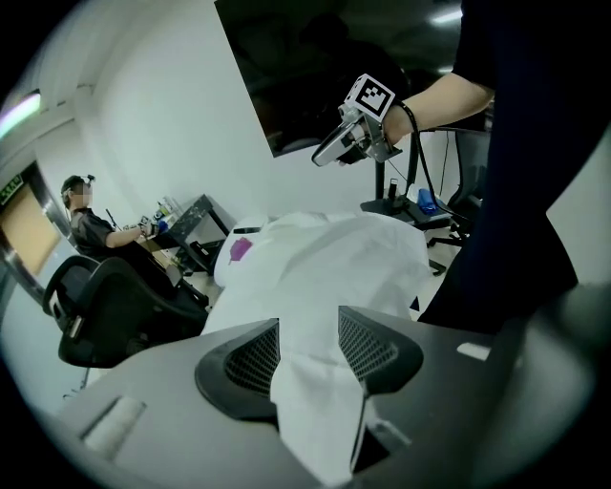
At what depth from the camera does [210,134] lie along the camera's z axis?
2.521 feet

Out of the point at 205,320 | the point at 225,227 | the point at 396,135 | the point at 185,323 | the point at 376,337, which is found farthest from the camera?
the point at 225,227

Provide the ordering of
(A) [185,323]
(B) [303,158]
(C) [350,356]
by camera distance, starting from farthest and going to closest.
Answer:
(B) [303,158] → (A) [185,323] → (C) [350,356]

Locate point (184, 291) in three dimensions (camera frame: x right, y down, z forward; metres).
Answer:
(-0.772, 0.328, 0.721)

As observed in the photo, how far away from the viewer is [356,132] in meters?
0.220

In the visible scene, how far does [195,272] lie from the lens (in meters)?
1.350

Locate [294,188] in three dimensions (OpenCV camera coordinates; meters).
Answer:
(-0.094, -0.395, 1.065)

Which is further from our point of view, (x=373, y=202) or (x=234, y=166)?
(x=234, y=166)

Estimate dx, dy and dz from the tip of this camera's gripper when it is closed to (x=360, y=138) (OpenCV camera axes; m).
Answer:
(0.094, -0.248, 0.122)

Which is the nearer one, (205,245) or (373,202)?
(373,202)

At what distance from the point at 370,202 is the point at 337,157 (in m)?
0.586

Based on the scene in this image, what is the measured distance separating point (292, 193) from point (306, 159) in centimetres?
28.9

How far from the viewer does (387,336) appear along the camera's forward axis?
63 mm

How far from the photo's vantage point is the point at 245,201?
3.833 feet

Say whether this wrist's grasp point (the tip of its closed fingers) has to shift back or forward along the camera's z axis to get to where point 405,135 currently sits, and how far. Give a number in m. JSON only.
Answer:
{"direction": "forward", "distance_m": 0.111}

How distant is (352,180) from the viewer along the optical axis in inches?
38.74

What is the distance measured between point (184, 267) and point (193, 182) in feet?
3.124

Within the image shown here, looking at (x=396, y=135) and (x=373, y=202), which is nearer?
(x=396, y=135)

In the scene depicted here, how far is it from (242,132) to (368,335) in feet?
3.773

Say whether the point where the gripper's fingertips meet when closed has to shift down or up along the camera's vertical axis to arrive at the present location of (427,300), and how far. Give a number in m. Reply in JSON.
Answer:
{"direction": "down", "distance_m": 0.383}

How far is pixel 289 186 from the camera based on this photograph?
1.058 metres

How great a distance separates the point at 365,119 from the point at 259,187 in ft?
3.329

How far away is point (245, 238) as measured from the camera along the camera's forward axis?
3.457 feet

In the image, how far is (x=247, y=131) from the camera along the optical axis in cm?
77.6

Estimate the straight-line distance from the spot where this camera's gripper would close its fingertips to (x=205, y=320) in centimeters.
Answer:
83.7

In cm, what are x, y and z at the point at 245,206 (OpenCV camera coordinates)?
(-54.1, -29.6, 120.5)

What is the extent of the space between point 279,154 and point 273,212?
75.4cm
